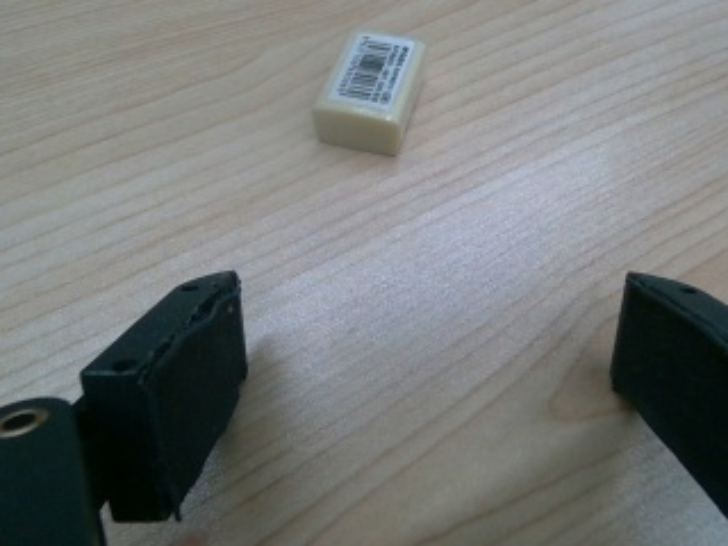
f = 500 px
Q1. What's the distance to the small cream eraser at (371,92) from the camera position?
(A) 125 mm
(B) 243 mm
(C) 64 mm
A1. A

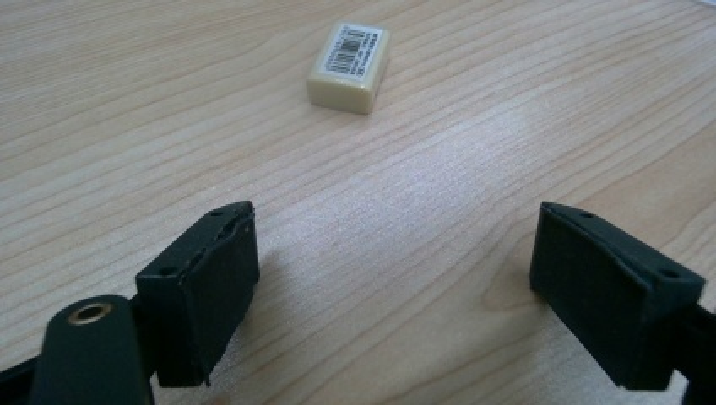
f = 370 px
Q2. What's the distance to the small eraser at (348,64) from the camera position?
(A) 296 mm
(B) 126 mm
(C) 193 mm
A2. B

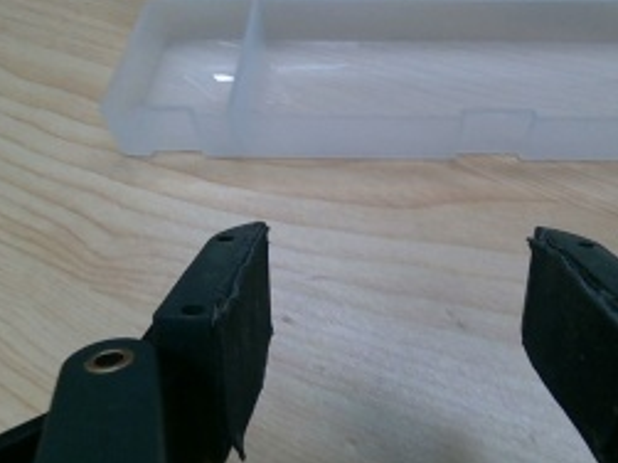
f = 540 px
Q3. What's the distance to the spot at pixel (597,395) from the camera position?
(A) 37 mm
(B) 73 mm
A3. B

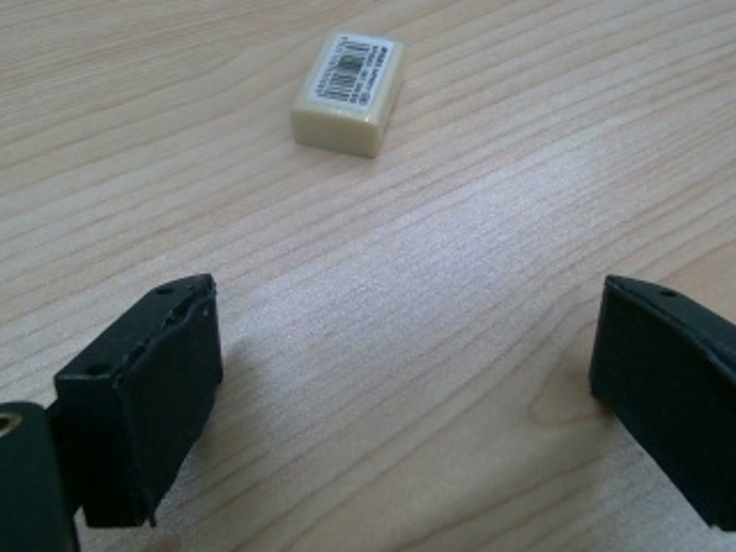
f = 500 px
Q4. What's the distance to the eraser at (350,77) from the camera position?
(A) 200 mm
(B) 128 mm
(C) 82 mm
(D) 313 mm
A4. B

